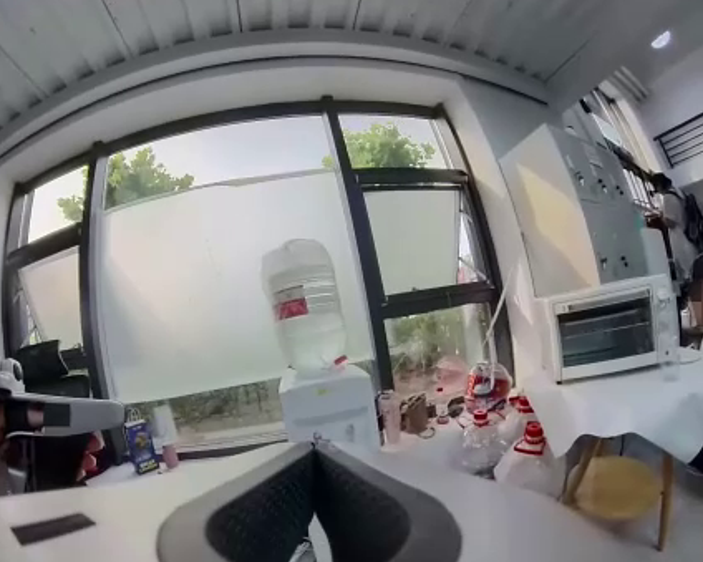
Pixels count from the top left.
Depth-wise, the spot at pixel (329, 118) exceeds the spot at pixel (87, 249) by fifty-seven centimetres.
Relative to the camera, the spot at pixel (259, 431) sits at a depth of one hundred twenty-three centimetres.
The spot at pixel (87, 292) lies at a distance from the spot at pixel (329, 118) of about one hundred ninety-one centimetres.
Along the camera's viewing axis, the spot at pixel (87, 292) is one hundred one centimetres out.
